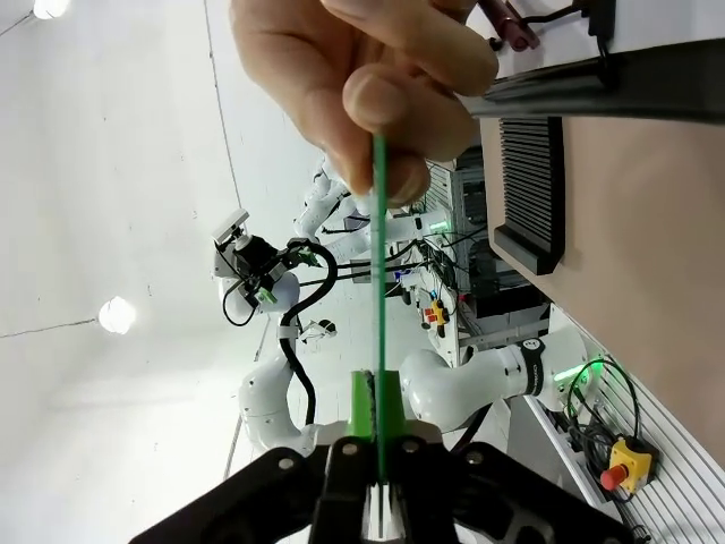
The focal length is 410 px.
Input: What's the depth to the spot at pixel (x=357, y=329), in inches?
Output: 198.0 in.
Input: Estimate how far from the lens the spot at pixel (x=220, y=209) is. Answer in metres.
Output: 4.784 m.
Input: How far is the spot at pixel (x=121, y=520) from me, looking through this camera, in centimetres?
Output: 249.8 cm.
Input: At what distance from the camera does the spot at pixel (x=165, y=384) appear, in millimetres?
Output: 4221 mm.
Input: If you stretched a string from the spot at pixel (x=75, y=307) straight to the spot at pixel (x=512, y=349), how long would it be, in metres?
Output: 6.068 m.
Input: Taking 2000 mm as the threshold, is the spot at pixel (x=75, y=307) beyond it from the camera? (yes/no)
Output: Yes.
